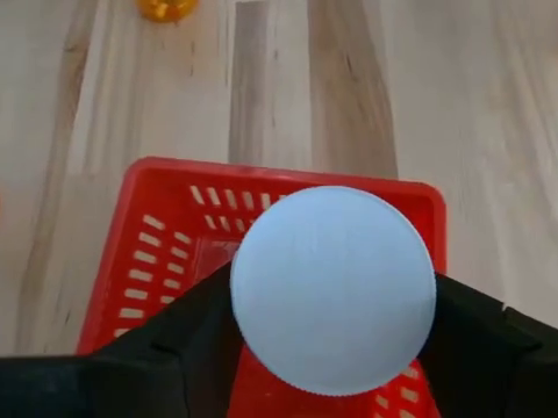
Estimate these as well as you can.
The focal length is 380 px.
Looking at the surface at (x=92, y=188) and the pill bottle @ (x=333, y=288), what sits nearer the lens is the pill bottle @ (x=333, y=288).
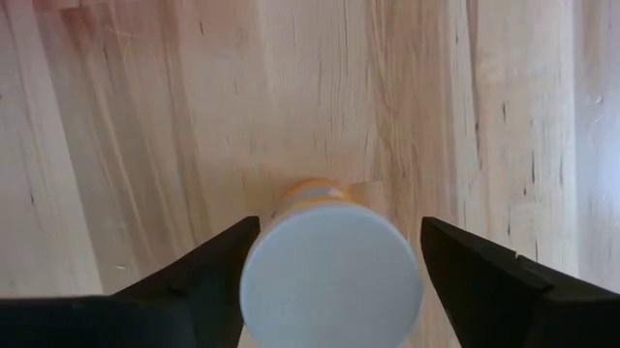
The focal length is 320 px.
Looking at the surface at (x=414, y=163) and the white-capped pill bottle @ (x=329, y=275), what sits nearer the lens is the white-capped pill bottle @ (x=329, y=275).
